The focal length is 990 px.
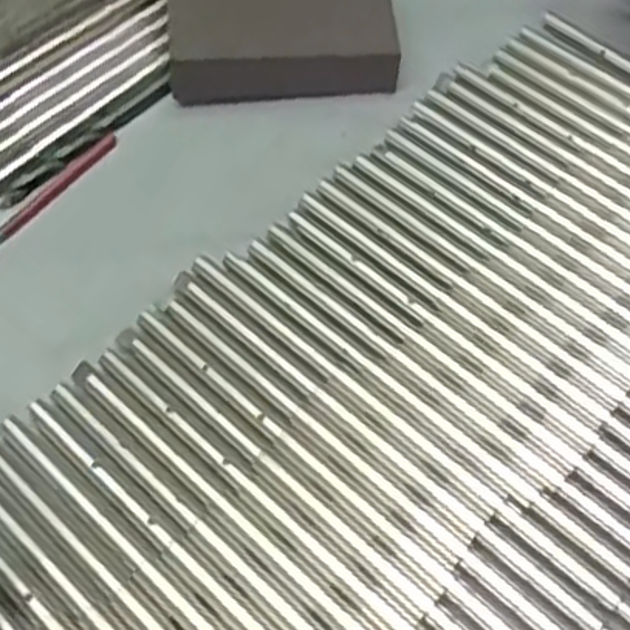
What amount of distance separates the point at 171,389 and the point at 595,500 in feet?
0.482

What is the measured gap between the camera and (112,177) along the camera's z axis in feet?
1.360

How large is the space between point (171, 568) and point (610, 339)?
169mm

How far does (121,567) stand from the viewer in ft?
1.025

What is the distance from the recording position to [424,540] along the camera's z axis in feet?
1.024

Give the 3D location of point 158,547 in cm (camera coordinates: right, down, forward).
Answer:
(-4.8, 7.2, 31.5)

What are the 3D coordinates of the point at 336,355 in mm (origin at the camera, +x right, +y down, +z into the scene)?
(8, 14, 353)

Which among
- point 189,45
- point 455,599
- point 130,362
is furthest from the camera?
point 189,45

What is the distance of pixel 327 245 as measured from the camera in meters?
0.381

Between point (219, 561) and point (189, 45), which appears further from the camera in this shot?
point (189, 45)

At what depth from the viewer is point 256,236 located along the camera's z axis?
1.261 feet

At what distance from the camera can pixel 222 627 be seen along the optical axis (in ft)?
0.986

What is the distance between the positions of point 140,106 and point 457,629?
251mm

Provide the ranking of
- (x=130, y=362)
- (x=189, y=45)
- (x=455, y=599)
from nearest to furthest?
(x=455, y=599) < (x=130, y=362) < (x=189, y=45)

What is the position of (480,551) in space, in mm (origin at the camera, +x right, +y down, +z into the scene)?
(52, 74, 310)

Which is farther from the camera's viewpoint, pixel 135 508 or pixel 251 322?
pixel 251 322

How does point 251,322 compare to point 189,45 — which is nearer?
point 251,322

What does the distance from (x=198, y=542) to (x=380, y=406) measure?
0.242 feet

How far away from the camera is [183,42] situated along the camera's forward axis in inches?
16.32

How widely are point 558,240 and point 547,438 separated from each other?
85 mm

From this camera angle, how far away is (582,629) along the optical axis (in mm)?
296

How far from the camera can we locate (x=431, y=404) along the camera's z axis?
338 millimetres

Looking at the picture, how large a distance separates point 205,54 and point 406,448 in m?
0.188
